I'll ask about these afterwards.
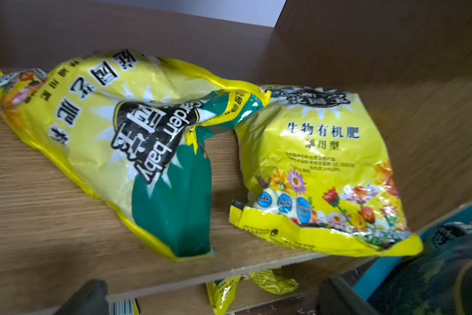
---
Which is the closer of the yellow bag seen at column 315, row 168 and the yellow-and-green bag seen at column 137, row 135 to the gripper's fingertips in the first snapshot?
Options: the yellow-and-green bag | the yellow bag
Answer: the yellow-and-green bag
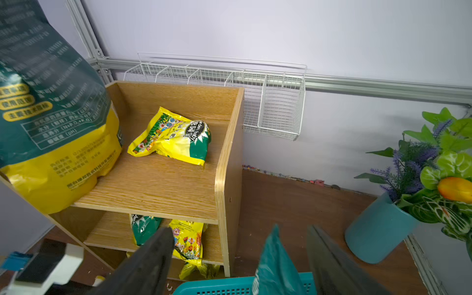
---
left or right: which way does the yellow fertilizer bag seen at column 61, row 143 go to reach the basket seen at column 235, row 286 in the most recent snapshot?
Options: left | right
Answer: right
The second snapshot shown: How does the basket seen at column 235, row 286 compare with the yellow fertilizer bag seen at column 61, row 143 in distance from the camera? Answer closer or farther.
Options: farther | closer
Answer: farther
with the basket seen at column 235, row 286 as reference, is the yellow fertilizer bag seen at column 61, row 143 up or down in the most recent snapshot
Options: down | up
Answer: up
